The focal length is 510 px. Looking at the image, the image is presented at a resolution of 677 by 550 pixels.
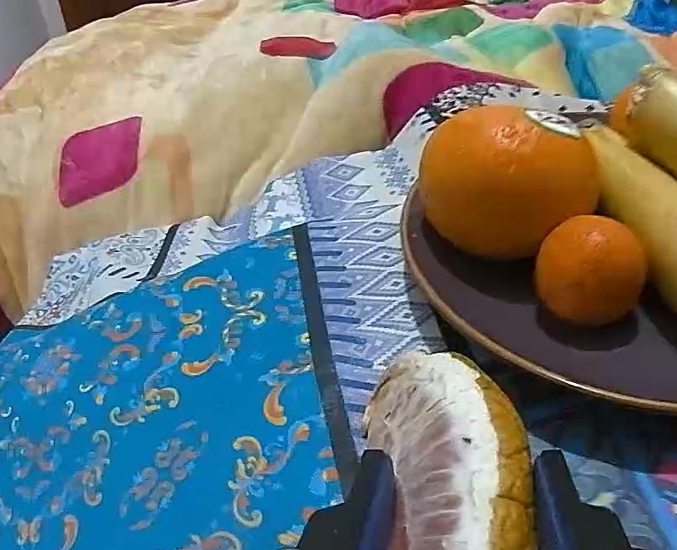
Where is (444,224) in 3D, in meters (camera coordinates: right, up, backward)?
(0.037, 0.018, -0.177)

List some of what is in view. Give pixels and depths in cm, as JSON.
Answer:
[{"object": "colourful blanket", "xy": [298, 66], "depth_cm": 47.0}, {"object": "dark plate", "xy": [632, 366], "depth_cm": 13.6}]

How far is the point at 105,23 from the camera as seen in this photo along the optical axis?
656mm

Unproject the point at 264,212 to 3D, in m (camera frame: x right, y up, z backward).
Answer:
(-0.054, 0.045, -0.363)

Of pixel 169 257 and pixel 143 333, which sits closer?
pixel 143 333

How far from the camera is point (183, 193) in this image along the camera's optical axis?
15.82 inches

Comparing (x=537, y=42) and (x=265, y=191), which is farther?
(x=537, y=42)

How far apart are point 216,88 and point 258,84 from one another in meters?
0.040

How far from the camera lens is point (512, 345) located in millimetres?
143

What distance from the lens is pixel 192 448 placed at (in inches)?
6.50

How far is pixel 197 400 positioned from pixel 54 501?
73 millimetres

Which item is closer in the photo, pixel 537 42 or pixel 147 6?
pixel 537 42

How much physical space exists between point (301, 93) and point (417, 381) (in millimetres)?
374

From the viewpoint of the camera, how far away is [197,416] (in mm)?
175

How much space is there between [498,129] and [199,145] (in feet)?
1.034

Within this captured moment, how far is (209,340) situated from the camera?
0.202m

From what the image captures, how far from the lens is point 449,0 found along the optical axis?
0.769 meters

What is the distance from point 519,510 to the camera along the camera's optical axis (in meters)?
0.091
